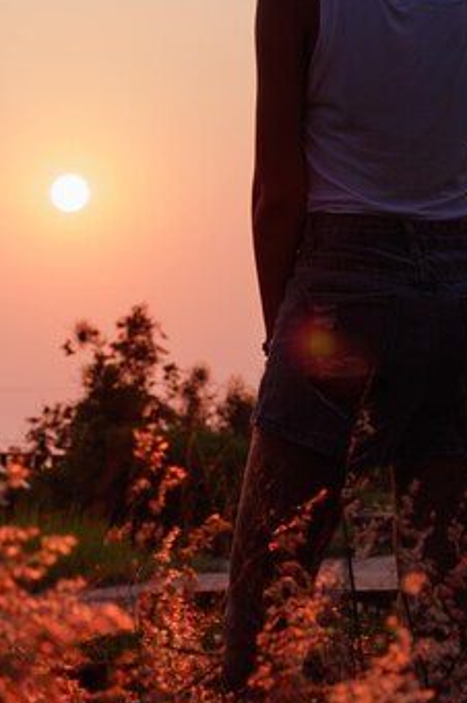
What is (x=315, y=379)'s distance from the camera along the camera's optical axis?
10.8 feet

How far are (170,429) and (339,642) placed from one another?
13908mm

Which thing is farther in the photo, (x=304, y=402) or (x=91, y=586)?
(x=91, y=586)

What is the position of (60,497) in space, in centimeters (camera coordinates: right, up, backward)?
(-135, -114, -1553)

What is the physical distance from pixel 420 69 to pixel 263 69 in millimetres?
272

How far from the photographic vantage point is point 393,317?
328cm

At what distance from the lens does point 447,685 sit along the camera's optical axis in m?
2.83

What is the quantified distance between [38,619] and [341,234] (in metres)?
1.40

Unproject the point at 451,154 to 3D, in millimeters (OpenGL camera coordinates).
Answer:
(375, 339, -3400)

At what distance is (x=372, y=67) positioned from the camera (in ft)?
10.9

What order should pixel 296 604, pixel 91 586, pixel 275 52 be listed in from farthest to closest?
pixel 91 586 > pixel 275 52 > pixel 296 604

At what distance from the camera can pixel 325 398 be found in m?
3.30

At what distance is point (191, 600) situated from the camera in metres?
3.36

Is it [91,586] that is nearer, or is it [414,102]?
[414,102]

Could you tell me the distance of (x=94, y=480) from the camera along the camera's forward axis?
1577 cm

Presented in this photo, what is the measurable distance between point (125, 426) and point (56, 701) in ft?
46.2

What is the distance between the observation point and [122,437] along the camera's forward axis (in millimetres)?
15944

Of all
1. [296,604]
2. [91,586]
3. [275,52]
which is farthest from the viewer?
[91,586]

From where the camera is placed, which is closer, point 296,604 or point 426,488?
point 296,604

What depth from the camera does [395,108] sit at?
3.34 m

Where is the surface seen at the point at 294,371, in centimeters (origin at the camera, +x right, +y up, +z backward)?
(10, -3, -331)

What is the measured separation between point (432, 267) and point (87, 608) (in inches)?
57.5

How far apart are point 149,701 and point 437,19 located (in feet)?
4.71
